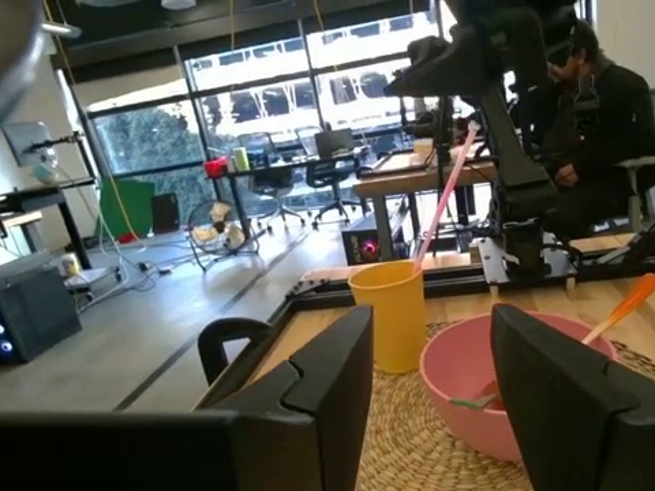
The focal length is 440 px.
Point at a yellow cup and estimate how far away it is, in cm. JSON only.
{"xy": [399, 295], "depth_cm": 44.0}
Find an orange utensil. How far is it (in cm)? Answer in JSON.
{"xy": [647, 284], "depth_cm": 36.1}
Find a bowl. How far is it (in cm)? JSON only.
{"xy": [456, 363], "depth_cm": 40.5}
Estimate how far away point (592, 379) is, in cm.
6.7
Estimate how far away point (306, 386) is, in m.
0.065
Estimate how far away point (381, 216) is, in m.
2.020
